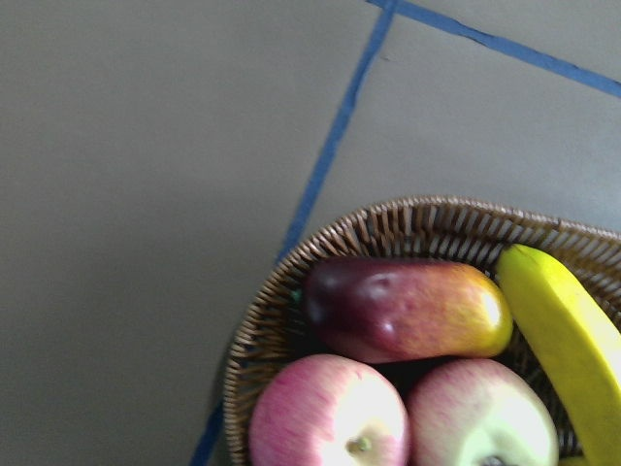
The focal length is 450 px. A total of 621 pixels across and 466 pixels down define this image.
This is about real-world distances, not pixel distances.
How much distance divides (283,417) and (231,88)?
0.210m

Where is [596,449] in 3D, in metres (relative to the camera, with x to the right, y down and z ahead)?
(0.135, 0.104, 0.212)

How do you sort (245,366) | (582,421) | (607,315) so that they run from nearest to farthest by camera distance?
(582,421), (245,366), (607,315)

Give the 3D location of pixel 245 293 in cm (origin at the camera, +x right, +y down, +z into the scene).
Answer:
(-4.4, 4.2, 30.0)

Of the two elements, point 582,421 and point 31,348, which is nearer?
point 582,421

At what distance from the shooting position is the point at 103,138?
0.304 m

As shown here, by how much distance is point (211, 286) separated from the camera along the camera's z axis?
0.300m

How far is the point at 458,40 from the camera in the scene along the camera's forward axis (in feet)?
0.998

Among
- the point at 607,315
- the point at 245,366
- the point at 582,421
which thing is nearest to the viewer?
the point at 582,421

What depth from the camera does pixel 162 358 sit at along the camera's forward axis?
0.981ft

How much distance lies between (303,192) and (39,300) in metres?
0.192

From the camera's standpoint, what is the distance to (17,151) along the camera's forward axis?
0.304 m

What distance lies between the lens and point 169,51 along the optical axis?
0.306m

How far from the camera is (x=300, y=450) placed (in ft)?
0.686

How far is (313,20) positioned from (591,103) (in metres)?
0.196

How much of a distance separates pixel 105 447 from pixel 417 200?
0.258 metres

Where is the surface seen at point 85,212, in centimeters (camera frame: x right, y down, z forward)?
(-15.3, -1.3, 30.3)

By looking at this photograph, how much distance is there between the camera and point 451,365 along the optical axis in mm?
246

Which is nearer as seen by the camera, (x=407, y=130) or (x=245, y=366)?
(x=245, y=366)

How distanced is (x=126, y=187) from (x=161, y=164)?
28 millimetres

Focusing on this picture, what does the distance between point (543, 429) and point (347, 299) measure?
116 mm

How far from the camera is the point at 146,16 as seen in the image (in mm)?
307

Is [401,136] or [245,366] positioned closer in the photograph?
[245,366]
